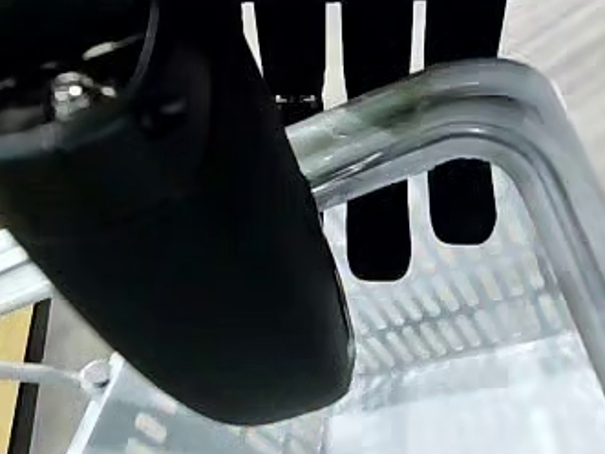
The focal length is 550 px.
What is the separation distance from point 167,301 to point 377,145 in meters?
0.045

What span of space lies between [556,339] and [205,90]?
1.160 feet

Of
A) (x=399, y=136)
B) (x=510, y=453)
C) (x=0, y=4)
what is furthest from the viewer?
(x=510, y=453)

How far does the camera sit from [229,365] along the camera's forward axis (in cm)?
8.8

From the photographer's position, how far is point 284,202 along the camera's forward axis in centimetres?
7.7

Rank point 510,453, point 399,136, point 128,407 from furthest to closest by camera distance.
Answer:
point 510,453 > point 128,407 > point 399,136

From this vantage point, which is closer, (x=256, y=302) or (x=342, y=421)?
(x=256, y=302)

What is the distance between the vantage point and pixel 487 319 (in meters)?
0.374

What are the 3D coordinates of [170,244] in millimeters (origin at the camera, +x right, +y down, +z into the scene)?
(-16, 2, 69)

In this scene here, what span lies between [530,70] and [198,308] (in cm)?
7.1

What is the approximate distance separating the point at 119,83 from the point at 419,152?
5.4 centimetres

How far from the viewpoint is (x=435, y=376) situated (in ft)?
1.289

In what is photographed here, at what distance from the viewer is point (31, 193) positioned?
62 mm

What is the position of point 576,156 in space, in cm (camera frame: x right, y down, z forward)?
(5.0, -1.3, 9.6)

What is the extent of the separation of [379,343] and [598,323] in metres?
0.302

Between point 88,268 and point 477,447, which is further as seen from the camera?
point 477,447

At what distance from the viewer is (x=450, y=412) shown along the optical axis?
372mm

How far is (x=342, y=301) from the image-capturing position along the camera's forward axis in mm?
97

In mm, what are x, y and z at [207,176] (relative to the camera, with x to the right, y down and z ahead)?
(-11, -6, 66)

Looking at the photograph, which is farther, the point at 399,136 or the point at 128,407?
the point at 128,407

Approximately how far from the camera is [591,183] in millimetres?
96

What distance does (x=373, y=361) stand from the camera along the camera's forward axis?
40.3 cm
